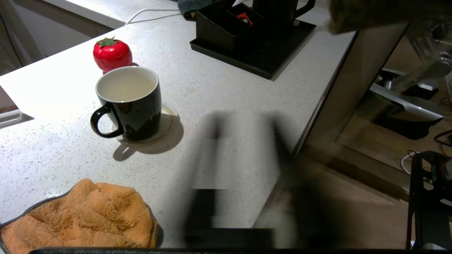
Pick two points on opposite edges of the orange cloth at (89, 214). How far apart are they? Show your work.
Actual size ~ 16.7 cm
Edge pixels: (17, 218), (151, 211)
Size in pixels = sqrt((151 - 17)**2 + (218 - 211)**2) = 134 px
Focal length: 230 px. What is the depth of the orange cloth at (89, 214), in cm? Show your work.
Depth = focal length * actual size / size in pixels = 230 * 16.7 / 134 = 28.7 cm
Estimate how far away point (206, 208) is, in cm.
32.9
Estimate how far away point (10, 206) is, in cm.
31.0
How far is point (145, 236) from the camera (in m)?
0.275
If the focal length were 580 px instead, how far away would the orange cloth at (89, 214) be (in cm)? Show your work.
Depth = focal length * actual size / size in pixels = 580 * 16.7 / 134 = 72.3 cm
